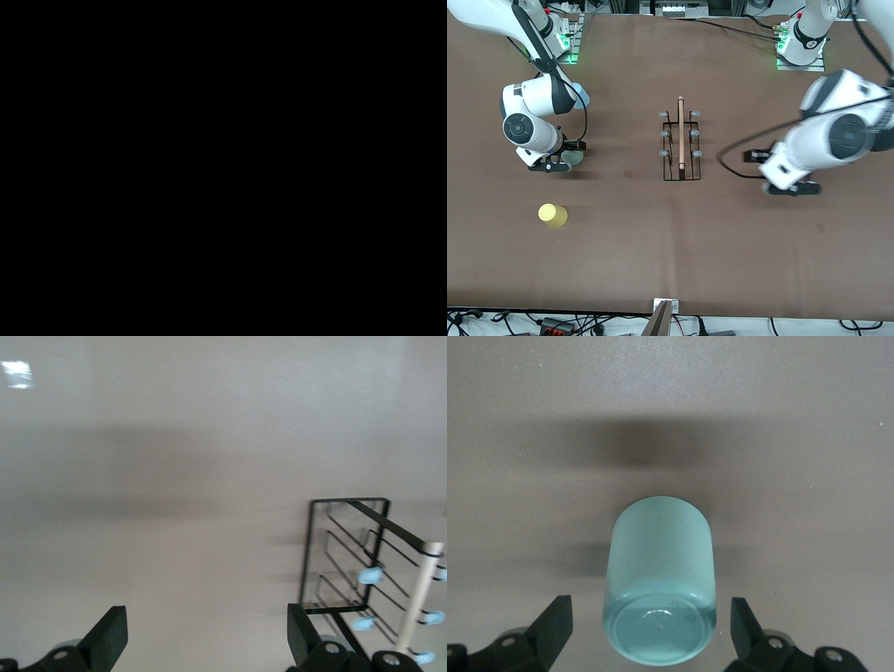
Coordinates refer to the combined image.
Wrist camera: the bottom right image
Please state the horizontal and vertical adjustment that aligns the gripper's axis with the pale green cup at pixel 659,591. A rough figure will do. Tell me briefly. Go 0.00 m right and 0.03 m up.
